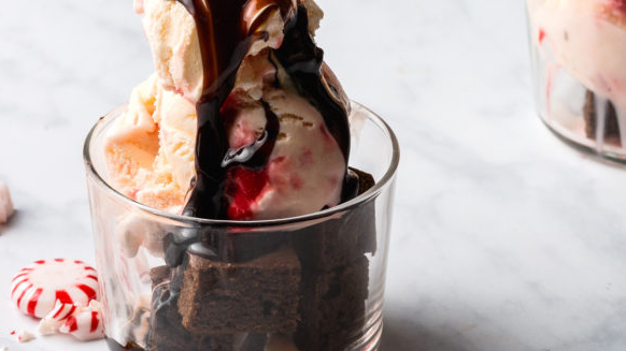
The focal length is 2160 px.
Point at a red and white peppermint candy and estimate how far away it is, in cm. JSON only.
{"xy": [54, 286], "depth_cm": 62.6}
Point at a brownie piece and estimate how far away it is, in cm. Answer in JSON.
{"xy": [241, 293], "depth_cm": 55.7}
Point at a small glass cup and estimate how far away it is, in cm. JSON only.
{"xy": [246, 288], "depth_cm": 55.6}
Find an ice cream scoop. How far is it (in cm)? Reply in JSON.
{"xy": [229, 91], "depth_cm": 56.0}
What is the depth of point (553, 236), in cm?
67.5
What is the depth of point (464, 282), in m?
0.65
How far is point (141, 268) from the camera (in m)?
0.58
